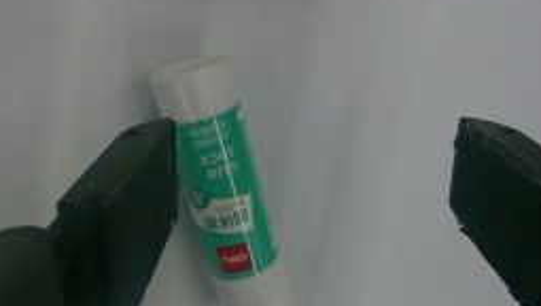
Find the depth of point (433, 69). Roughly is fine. 8 inches
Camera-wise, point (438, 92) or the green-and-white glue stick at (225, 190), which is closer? the green-and-white glue stick at (225, 190)
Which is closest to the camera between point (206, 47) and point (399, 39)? point (206, 47)
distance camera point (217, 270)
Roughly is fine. 6 inches
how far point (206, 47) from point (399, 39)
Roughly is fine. 3 inches
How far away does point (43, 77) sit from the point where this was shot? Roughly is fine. 5 inches
